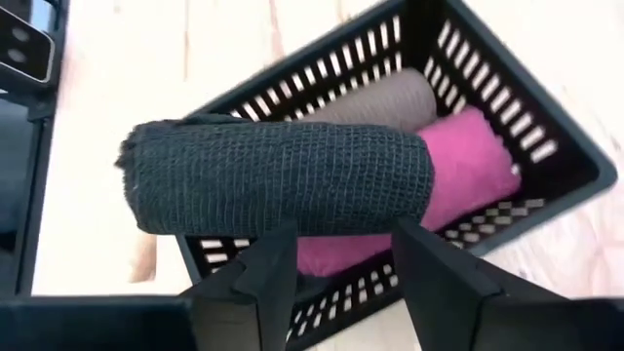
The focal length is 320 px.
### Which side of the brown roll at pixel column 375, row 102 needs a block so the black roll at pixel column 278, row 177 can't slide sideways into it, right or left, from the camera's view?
left

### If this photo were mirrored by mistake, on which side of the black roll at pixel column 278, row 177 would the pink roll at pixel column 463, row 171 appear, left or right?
left

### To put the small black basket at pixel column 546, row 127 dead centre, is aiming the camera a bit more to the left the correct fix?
no

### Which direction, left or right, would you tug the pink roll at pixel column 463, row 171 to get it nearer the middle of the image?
left

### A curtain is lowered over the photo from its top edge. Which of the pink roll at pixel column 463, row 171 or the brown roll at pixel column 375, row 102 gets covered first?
the brown roll

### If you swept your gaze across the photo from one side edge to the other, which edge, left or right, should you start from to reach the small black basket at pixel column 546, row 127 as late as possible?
left

